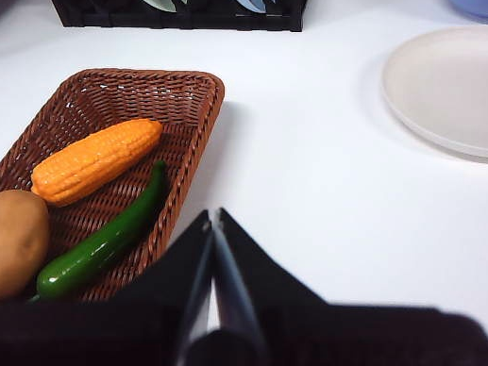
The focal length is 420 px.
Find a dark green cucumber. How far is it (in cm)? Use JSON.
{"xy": [73, 269], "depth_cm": 33.1}
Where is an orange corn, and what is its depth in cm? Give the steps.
Position in the image: (94, 160)
Opposite edges: (85, 137), (109, 180)
Size in pixels = √((109 − 85)² + (180 − 137)²) = 49 px
Physical size ≈ 4.8 cm
Depth = focal length × physical size / size in pixels = 420 × 4.8 / 49 = 41.1 cm
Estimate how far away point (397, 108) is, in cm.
43.6
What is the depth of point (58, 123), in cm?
46.1
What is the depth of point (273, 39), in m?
0.60
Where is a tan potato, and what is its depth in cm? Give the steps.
Position in the image: (8, 233)
Opposite edges: (7, 191), (7, 297)
Size in pixels = 297 − 191 = 106 px
Physical size ≈ 8.4 cm
Depth = focal length × physical size / size in pixels = 420 × 8.4 / 106 = 33.3 cm
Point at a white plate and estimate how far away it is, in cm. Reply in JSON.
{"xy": [446, 77], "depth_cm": 47.6}
